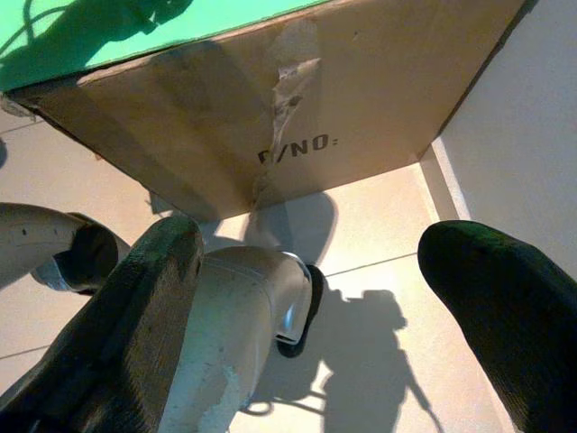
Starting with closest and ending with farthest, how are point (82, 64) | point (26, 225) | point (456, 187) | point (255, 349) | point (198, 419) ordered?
point (198, 419) → point (255, 349) → point (82, 64) → point (26, 225) → point (456, 187)

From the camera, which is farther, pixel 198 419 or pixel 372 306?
pixel 372 306

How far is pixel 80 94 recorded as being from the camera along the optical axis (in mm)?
316

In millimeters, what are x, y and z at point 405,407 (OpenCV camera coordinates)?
(216, 360, 654)

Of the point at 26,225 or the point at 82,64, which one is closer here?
the point at 82,64

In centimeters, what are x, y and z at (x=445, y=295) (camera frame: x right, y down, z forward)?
(4.1, 2.2, 9.3)

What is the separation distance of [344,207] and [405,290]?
7.88 inches

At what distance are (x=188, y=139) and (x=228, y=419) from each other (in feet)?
0.96

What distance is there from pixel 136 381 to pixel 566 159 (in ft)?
1.58

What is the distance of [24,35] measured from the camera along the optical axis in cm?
31.7

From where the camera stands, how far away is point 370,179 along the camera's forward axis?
759 mm

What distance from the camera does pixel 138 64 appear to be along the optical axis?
1.002 ft

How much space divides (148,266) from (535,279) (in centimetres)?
7.3

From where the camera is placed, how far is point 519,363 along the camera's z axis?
0.228 ft

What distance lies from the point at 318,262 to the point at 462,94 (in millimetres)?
388

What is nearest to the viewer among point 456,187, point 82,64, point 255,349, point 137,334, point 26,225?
point 137,334

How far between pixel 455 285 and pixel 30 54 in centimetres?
37.2

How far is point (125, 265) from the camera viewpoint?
73 mm

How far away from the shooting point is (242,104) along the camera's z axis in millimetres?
371

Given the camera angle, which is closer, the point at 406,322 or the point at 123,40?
the point at 123,40

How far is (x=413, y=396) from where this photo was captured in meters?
0.66

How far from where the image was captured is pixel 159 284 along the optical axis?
0.229 feet

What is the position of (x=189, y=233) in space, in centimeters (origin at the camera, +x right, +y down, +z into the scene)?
(-2.4, 0.6, 9.1)
